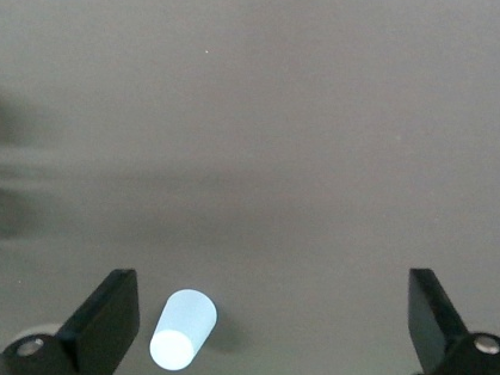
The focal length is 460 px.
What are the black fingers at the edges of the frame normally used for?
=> Gripping and holding objects
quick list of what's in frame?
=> Two black gripper fingers, a pale cylinder, a grey surface
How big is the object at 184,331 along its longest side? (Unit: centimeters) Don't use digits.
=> eleven centimetres
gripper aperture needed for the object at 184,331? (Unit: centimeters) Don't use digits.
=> seven centimetres
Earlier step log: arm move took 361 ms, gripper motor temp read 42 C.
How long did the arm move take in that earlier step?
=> The arm move took 361 ms.
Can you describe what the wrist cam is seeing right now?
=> The view is a mostly bare grey surface with a few soft shadows on the left. Two black gripper fingers show at the bottom corners. A small pale cylindrical object lies between them, nearer the left finger.
